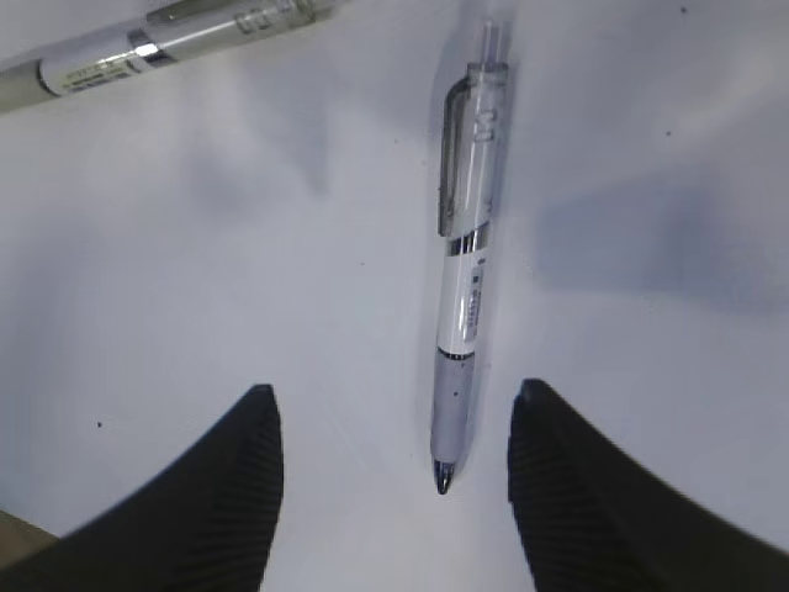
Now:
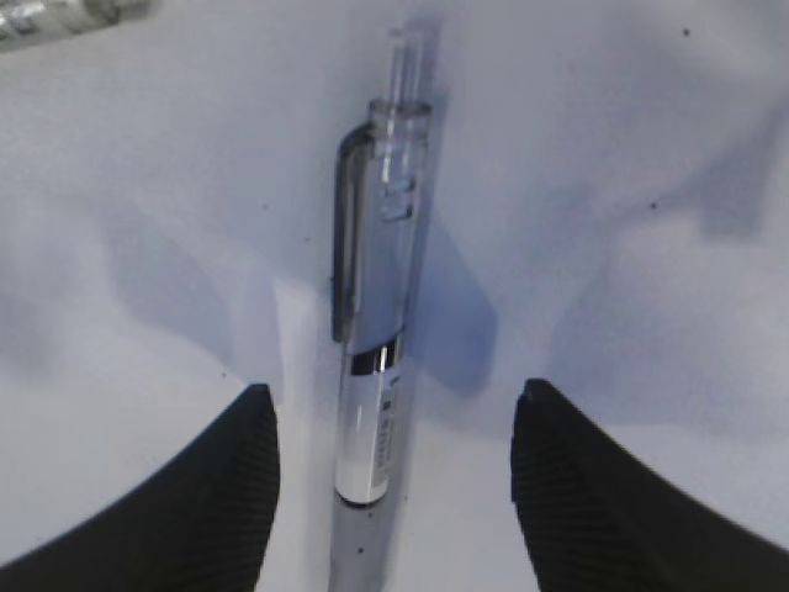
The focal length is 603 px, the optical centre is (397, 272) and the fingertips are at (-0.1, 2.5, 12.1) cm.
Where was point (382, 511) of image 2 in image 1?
[472, 362]
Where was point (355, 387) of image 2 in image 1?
[453, 264]
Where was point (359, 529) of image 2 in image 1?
[454, 376]
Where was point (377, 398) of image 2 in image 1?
[469, 273]
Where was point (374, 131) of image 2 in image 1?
[470, 81]
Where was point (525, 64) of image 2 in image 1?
[574, 32]
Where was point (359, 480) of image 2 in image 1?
[455, 336]
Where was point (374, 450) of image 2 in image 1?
[466, 314]
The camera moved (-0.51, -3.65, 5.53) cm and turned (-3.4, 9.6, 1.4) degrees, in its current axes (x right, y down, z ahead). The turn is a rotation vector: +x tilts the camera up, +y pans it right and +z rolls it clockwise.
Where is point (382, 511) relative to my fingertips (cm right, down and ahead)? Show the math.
Match in image 1: (472, 362)
Lens distortion: small
Corrected for the turn = (472, 362) rotated by (3.4, -9.6, -1.4) degrees = (372, 325)
Shift in y = 325 - 511 = -186 px
Pixels from centre = 325 - 272 = 53 px
Depth = (focal length · move down - pixels from centre · move ahead) / shift = (603 · (-3.65) - 53 · 5.53) / (-186) = (-2200.95 - 293.09) / (-186) = -2494.04 / (-186) = 13.4 cm
Right of the camera = (x - centre x) · depth / focal length = (382 - 397) · 13.4 / 603 = -0.3 cm
Down from the camera = (y - centre y) · depth / focal length = (511 - 272) · 13.4 / 603 = 5.3 cm
Offset = (right, down, depth) - fingertips = (-0.3, 5.3, 13.4) - (-0.1, 2.5, 12.1) = (-0.2, 2.8, 1.3) cm
Is that point where the fingertips would close? no
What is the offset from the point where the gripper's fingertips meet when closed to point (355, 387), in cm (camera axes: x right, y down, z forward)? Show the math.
Match in image 1: (453, 264)
Lens distortion: small
Corrected for the turn = (453, 264) rotated by (3.4, -9.6, -1.4) degrees = (351, 228)
Shift in y = 228 - 387 = -159 px
Pixels from centre = 228 - 272 = -44 px
Depth = (focal length · move down - pixels from centre · move ahead) / shift = (603 · (-3.65) - (-44) · 5.53) / (-159) = (-2200.95 - (-243.32)) / (-159) = -1957.63 / (-159) = 12.3 cm
Right of the camera = (x - centre x) · depth / focal length = (355 - 397) · 12.3 / 603 = -0.9 cm
Down from the camera = (y - centre y) · depth / focal length = (387 - 272) · 12.3 / 603 = 2.3 cm
Offset = (right, down, depth) - fingertips = (-0.9, 2.3, 12.3) - (-0.1, 2.5, 12.1) = (-0.8, -0.2, 0.2) cm
Is that point where the fingertips would close? yes
